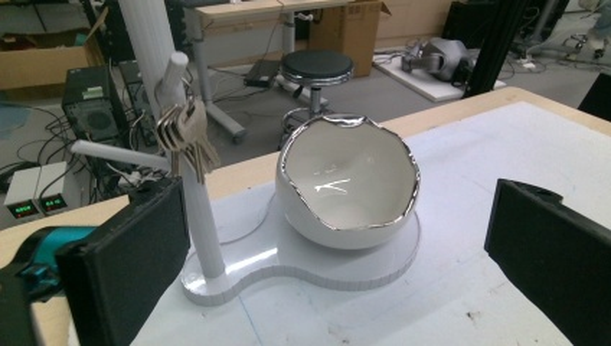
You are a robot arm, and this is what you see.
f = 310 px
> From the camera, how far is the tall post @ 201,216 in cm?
23.4
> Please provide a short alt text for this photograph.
A robot gripper faces a white stand holding a bowl with a shiny rim and a bunch of hanging keys.
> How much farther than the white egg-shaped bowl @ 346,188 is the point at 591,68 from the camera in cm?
241.9
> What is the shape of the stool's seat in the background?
Round and flat
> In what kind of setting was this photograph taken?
It was taken in a cluttered indoor workspace that resembles a laboratory or workshop.
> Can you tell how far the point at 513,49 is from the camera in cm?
298.0
